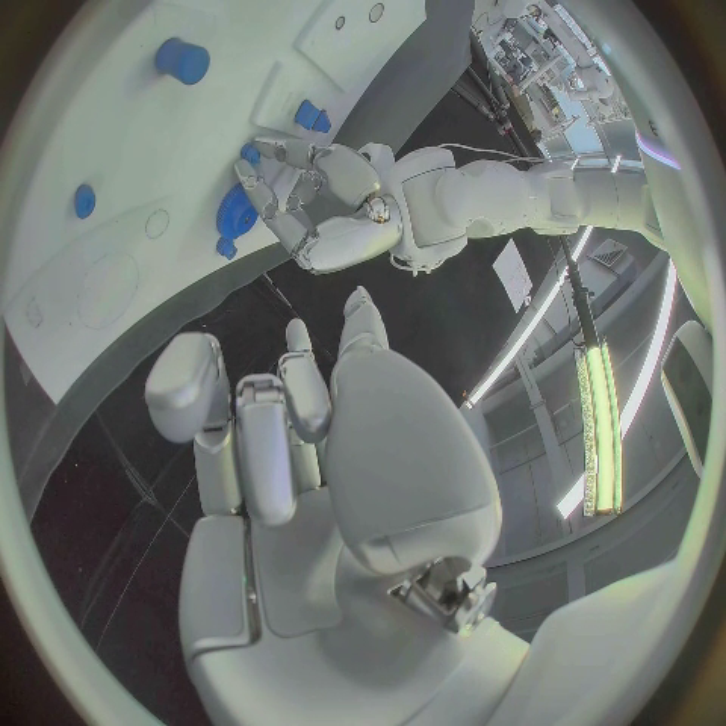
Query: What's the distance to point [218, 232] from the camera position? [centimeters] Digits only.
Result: 19.3
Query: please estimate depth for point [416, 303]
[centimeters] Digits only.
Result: 99.7
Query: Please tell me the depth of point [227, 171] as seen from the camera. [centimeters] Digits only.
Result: 14.3
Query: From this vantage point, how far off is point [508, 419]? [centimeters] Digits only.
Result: 257.0
